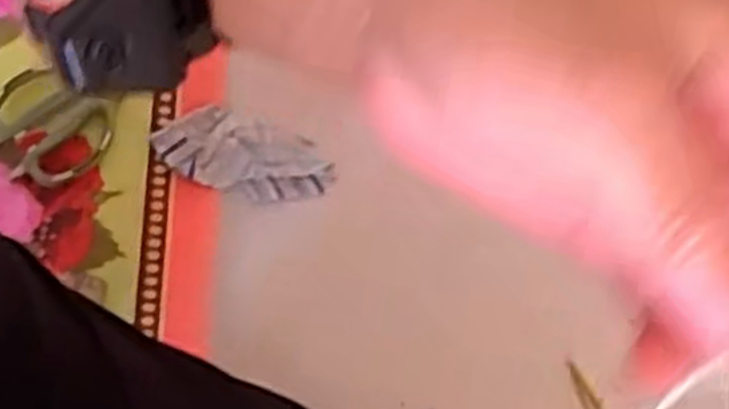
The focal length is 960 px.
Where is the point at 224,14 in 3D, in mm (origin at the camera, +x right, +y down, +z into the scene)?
(-38, -51, 252)

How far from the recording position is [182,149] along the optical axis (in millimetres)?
775

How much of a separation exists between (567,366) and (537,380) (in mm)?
27

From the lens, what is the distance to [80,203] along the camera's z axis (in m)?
0.76

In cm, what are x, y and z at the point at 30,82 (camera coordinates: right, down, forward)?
(-27.9, -10.2, 76.7)

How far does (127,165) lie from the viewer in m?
0.77

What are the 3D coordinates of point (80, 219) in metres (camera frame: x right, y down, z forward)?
(-0.230, 0.012, 0.753)

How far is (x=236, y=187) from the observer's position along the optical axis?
2.568ft

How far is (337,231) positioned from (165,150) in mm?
157

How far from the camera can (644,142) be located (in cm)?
16.9

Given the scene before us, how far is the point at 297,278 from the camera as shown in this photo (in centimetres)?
80.0

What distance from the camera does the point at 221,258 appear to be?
796 mm

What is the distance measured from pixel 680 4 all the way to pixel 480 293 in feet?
2.06

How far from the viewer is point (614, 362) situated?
0.77 meters

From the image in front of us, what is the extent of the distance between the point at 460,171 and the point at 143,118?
1.982 ft

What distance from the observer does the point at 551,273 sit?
78.0 cm
